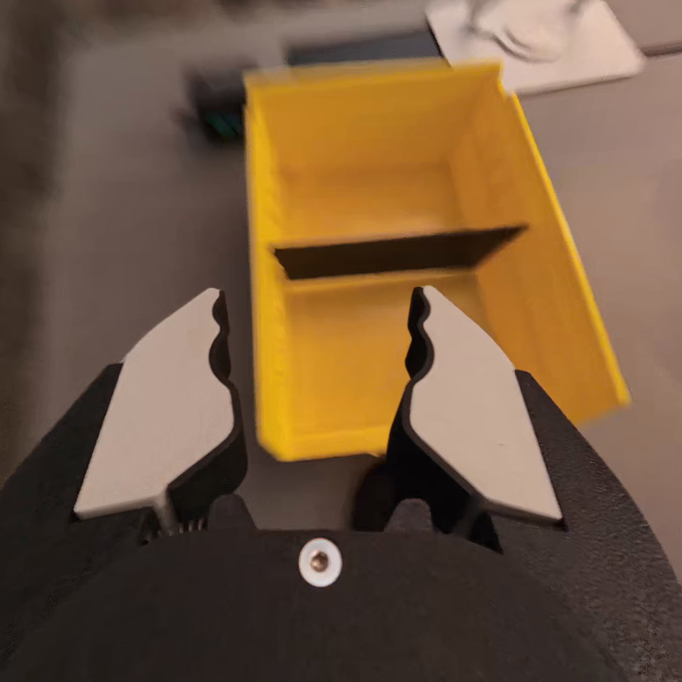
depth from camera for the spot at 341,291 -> around 332 mm
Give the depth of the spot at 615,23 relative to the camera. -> around 438 mm
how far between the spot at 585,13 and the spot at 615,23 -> around 40 mm
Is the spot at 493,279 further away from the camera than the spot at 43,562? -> yes
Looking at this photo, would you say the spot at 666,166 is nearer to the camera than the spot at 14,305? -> yes
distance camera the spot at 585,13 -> around 435 mm
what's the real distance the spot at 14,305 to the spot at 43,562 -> around 1396 mm
